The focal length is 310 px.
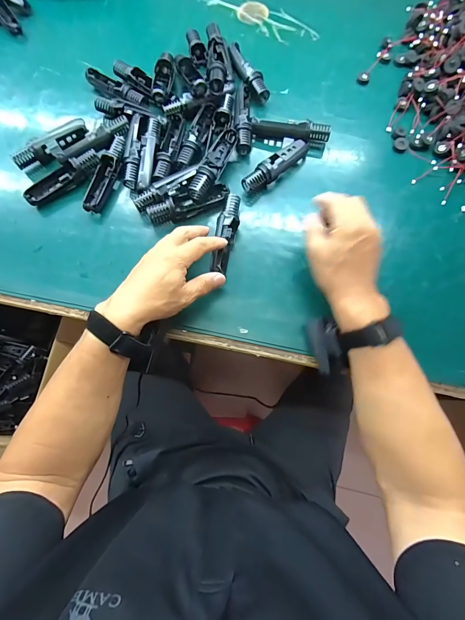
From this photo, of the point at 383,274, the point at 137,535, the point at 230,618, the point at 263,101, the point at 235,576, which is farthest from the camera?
the point at 263,101

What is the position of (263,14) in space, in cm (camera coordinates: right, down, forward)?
(5.7, -53.9, 56.5)

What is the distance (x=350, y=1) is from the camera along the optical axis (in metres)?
0.58

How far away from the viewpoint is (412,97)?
49.8 cm

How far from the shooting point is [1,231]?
1.531 feet

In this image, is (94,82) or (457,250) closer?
(457,250)

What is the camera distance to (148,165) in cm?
45.8

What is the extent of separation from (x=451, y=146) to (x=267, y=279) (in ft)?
1.14

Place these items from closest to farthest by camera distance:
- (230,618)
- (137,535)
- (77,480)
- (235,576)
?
(230,618) < (235,576) < (137,535) < (77,480)

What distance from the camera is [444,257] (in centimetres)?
44.1

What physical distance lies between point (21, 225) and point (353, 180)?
1.661ft

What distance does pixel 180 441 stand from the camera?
54.3cm

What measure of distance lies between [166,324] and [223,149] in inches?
10.96

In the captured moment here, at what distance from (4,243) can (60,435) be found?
0.32m

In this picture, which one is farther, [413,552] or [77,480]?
[77,480]

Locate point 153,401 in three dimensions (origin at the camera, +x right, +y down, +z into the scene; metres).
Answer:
(-0.150, 0.174, 0.586)

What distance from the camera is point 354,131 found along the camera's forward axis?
501mm

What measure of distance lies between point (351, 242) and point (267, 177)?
185mm

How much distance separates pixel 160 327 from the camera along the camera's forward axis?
0.39 metres

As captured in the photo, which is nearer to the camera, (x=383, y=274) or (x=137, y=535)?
(x=137, y=535)

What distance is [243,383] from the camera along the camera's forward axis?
1.17m

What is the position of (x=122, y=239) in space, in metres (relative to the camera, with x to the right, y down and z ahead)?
(-0.159, -0.102, 0.445)

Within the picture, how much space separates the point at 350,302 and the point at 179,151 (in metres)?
0.34
